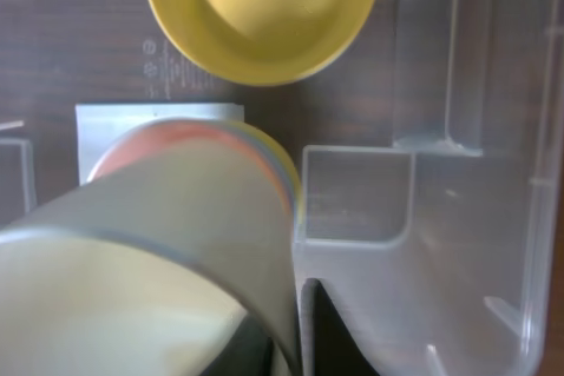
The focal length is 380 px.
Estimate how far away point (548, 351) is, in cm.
27.6
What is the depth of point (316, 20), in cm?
23.2
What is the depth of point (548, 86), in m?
0.25
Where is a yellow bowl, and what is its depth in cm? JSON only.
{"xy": [261, 18], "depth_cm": 23.6}
